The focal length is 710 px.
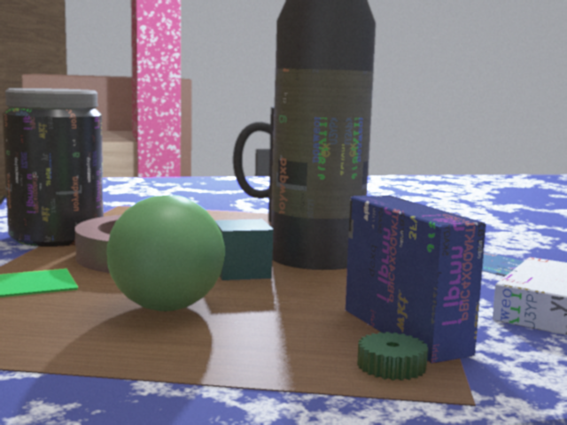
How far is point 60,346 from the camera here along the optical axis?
1.238ft

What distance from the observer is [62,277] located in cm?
49.6

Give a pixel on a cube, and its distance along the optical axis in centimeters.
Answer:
(246,250), 50.6 centimeters

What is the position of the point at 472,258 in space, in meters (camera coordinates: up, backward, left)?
(-0.024, -0.367, -0.098)

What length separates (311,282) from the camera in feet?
1.673

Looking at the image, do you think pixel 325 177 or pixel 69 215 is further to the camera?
pixel 69 215

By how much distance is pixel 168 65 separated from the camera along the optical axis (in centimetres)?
190.9

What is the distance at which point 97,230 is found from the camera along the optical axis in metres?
0.545

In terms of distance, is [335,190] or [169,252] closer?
[169,252]

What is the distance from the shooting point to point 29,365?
35.2cm

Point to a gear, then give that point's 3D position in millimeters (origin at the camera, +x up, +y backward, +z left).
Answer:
(392,356), at (-70, -346, -53)

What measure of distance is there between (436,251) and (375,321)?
0.076m

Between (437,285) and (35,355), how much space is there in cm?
20.8

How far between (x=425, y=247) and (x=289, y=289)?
0.145m

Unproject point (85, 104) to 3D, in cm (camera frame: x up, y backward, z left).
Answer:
(8.9, -58.2, 16.2)

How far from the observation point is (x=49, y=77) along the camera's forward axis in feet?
7.511

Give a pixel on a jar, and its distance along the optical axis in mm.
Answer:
(51,164), 570 mm

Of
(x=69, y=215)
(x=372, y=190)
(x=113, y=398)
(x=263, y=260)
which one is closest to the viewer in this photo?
(x=113, y=398)

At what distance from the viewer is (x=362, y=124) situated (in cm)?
53.4

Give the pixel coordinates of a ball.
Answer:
[165, 252]
